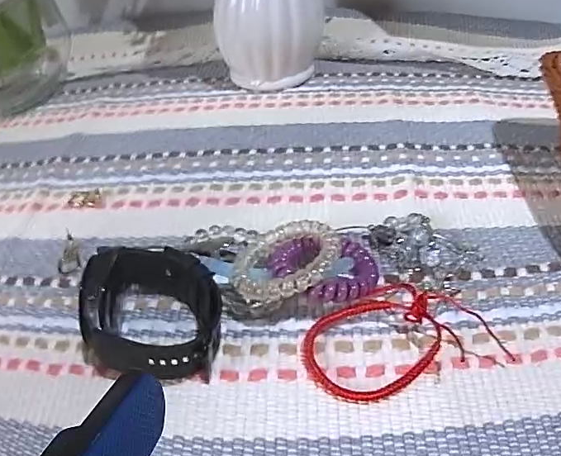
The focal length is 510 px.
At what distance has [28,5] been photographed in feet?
1.346

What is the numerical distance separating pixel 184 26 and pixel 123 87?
10.4cm

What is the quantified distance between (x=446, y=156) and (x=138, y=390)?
0.941 feet

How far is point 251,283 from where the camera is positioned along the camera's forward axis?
230mm

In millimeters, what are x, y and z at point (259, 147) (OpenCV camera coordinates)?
(-15, -57, 361)

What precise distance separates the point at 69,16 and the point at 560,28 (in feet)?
1.820

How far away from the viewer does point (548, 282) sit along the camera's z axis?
24.1 cm

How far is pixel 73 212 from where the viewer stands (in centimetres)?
32.1

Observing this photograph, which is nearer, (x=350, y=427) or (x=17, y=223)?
(x=350, y=427)

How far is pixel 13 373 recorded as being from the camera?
22.7cm

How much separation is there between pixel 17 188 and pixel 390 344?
291 mm

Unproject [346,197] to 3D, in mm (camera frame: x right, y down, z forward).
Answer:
(40, -18, 310)

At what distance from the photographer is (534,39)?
458 millimetres

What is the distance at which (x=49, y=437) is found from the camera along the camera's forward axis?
0.658 ft

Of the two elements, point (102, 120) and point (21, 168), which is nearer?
point (21, 168)

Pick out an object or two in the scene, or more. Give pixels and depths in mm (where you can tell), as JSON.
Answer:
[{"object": "red cord bracelet", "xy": [373, 350]}, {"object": "black watch", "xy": [149, 309], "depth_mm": 254}, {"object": "plant", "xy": [0, 32], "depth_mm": 405}]

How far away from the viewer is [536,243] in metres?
0.265
